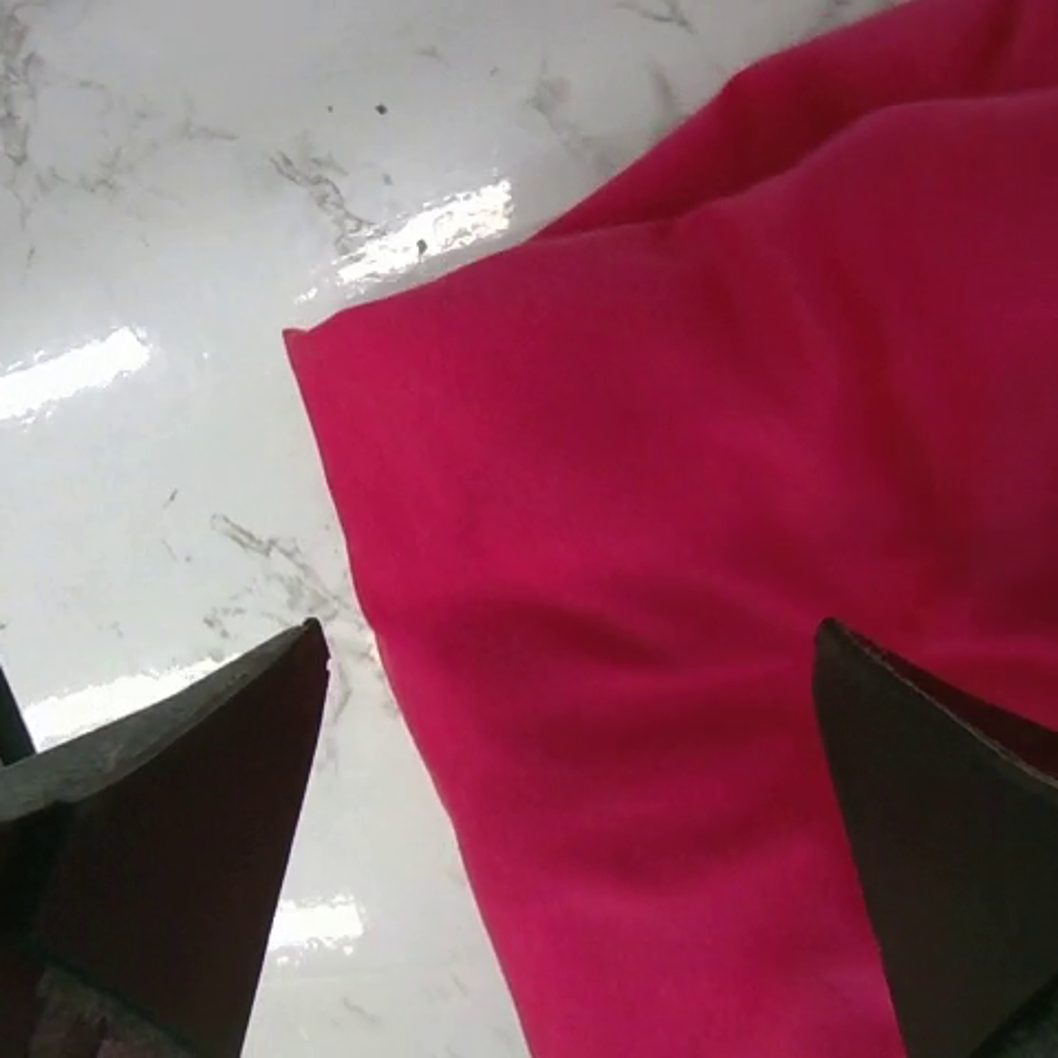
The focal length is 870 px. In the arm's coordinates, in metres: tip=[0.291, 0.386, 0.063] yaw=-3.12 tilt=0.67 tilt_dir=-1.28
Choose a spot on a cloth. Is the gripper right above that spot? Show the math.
Cloth: pixel (907, 358)
Where the gripper would land: (594, 606)
Gap right in the picture ≈ 0.054 m
Gap up in the picture ≈ 0.049 m
Picture right, in the arm's axes = (cos(yaw), sin(yaw)) = (cos(-3.12), sin(-3.12)) = (-1.000, -0.022)
Picture up, in the arm's axes = (-sin(yaw), cos(yaw)) = (0.022, -1.000)
Move = gap right × picture right + gap up × picture up = 0.054 × (-1.000, -0.022) + 0.049 × (0.022, -1.000) = (-0.053, -0.050) m
Goal = tip + move = (0.291, 0.386) + (-0.053, -0.050) = (0.238, 0.336) m
Distance to move = √((-0.053)² + (-0.050)²) = 0.073 m
Lined up (within 0.02 m)? 0.073 ≥ 0.02, so no
